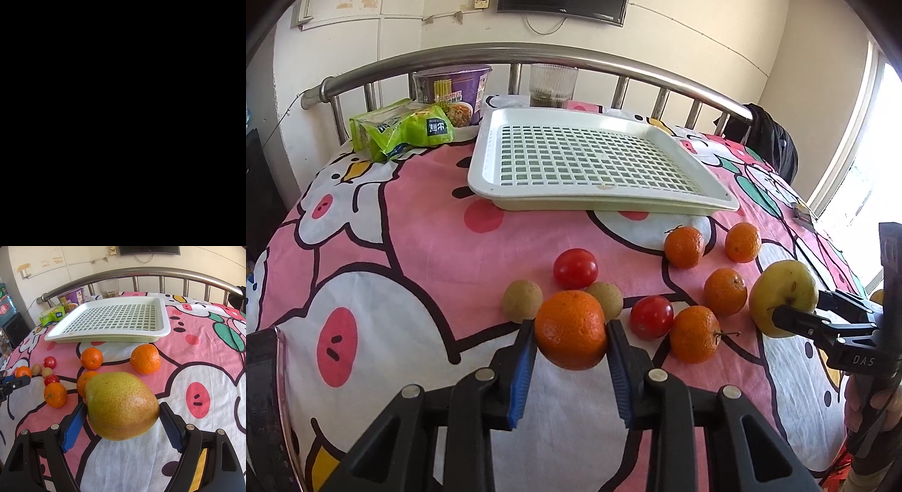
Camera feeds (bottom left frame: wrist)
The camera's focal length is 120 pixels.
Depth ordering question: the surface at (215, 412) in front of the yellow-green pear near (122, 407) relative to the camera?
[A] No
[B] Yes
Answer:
A
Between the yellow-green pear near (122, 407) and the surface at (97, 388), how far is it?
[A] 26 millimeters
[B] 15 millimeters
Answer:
A
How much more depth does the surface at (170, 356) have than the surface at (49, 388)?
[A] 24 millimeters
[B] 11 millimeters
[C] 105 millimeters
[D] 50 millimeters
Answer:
D
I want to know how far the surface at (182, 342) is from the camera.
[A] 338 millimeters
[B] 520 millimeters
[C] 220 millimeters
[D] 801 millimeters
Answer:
C
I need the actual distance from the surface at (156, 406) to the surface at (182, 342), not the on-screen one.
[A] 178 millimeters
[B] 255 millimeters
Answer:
A
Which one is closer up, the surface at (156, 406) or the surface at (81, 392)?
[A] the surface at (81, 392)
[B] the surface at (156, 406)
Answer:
B
